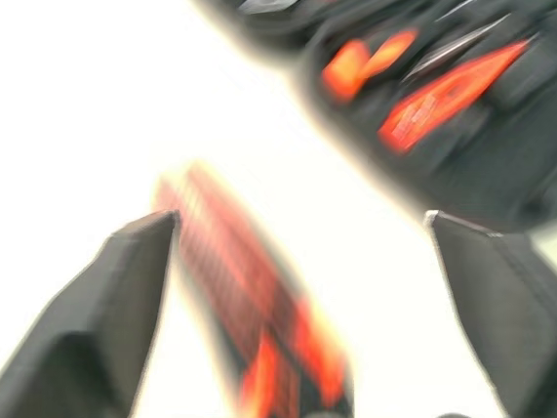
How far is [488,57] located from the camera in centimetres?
20.1

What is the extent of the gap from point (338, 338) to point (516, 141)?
135 mm

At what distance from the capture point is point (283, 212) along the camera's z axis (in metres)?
0.168

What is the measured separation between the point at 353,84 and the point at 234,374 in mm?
139

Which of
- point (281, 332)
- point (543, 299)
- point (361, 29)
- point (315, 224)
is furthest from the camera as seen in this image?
point (361, 29)

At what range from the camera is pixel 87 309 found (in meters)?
0.063

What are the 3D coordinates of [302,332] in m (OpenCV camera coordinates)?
(0.008, 0.043, 0.134)

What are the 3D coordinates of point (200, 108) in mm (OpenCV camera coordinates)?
(-39, -50, 193)

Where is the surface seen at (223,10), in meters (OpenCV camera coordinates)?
(-0.031, -0.115, 0.220)

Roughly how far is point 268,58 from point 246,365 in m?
0.159

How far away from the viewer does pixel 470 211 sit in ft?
0.547

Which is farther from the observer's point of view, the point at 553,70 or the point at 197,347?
the point at 553,70

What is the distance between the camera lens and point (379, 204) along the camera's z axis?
17.3 cm

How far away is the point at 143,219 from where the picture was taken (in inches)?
3.58

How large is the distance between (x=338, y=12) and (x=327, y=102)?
51 mm

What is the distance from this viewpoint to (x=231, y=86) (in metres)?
0.201

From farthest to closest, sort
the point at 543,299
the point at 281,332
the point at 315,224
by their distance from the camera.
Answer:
the point at 315,224
the point at 281,332
the point at 543,299

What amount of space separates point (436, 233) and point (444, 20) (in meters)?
0.165

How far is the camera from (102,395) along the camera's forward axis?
0.067 m

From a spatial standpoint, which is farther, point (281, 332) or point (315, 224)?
point (315, 224)

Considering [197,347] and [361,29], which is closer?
[197,347]

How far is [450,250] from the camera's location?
9.4 centimetres

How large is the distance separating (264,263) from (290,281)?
1.2 centimetres
